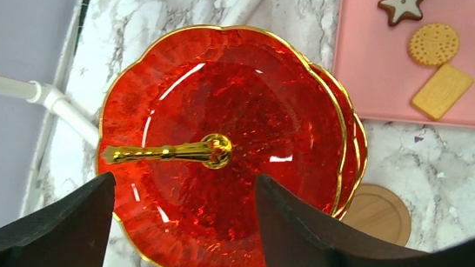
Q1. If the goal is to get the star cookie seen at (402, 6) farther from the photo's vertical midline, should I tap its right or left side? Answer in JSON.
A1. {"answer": "left"}

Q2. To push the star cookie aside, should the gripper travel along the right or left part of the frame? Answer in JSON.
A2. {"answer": "right"}

